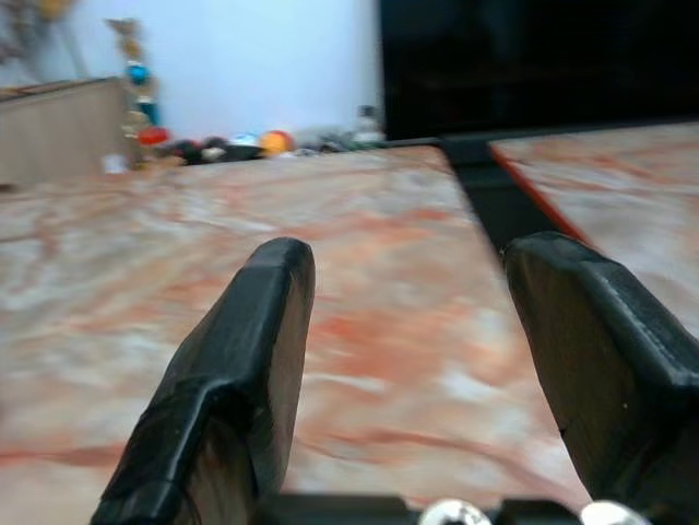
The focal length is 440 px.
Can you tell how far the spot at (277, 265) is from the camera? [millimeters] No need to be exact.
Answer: 80
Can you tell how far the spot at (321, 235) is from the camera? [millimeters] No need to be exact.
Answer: 580
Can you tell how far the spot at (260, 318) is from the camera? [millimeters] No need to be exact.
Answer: 64
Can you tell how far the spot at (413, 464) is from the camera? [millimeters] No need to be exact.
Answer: 268
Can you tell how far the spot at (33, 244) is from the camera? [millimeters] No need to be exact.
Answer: 660
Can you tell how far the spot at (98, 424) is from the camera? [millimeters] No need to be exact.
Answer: 320
